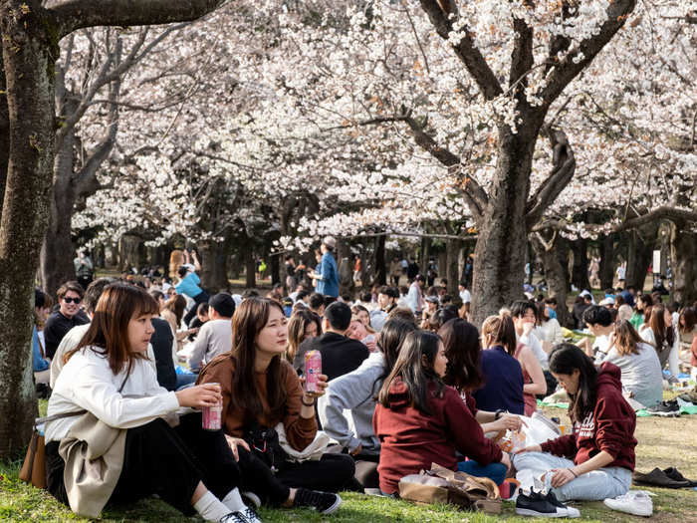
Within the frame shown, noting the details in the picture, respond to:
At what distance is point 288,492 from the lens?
477 centimetres

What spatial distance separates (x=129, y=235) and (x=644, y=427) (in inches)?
1396

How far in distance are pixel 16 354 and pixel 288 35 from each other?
14862 millimetres

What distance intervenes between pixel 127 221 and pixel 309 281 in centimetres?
770

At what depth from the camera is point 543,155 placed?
2092 centimetres

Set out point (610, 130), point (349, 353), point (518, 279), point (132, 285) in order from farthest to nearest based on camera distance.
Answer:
1. point (610, 130)
2. point (518, 279)
3. point (349, 353)
4. point (132, 285)

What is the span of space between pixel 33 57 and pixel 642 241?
32714mm

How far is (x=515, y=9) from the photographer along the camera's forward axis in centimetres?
991

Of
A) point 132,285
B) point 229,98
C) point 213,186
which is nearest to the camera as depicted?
point 132,285

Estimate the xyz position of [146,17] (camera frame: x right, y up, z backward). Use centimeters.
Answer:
(-142, 172, -548)

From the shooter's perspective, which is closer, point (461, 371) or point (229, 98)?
point (461, 371)

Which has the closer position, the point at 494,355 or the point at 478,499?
the point at 478,499

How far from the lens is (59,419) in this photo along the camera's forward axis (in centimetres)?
416

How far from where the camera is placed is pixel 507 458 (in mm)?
5602

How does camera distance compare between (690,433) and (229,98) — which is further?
(229,98)

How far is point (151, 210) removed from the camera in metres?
26.8

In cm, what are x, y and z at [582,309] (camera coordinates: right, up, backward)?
(606, -123, -2003)

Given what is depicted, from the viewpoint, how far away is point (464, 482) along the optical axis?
16.5 feet

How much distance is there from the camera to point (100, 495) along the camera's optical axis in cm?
398

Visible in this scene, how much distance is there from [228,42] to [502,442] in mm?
14649

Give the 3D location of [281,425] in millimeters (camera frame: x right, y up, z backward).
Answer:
(-435, -1064, -5020)

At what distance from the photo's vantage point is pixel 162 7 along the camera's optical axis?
5.47m

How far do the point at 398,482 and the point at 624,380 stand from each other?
228 inches
